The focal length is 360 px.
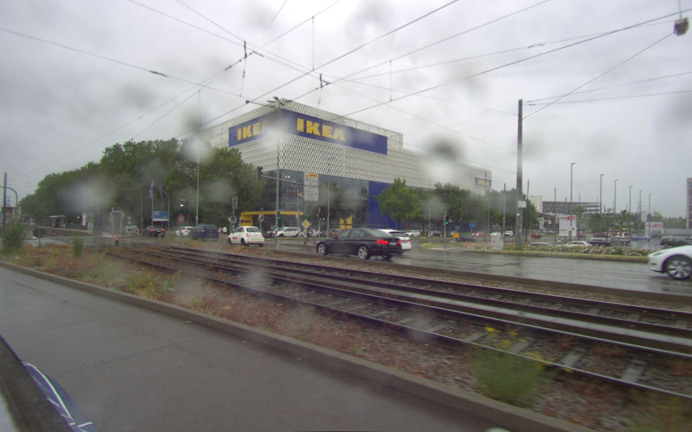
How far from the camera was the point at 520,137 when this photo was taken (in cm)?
2877

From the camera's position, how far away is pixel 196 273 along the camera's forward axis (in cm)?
1348

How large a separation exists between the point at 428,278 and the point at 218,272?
24.9 ft

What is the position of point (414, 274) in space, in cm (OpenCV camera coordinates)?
(257, 202, 1253)

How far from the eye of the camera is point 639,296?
8.15m

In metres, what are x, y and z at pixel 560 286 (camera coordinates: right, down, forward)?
(5.70, 1.80, 9.30)

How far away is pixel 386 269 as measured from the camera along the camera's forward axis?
44.2ft

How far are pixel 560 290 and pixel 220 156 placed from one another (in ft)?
225

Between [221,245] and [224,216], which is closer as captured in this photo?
[221,245]

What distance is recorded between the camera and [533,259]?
23885 millimetres

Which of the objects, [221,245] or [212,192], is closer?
[221,245]

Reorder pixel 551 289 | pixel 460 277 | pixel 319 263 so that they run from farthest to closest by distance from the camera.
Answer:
pixel 319 263, pixel 460 277, pixel 551 289

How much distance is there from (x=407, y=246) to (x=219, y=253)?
482 inches

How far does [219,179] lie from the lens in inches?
2779

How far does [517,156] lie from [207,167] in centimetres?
5550

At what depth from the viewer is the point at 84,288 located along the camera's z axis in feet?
25.6

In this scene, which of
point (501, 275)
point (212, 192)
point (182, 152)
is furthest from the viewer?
point (182, 152)

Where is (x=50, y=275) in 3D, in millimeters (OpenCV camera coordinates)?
(-8378, 1696, 10397)

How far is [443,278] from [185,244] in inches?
896

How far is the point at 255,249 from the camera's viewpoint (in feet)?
72.7

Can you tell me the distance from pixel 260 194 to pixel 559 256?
196 feet

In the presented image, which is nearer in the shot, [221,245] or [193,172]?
[221,245]

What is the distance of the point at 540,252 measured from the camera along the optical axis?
80.3 feet
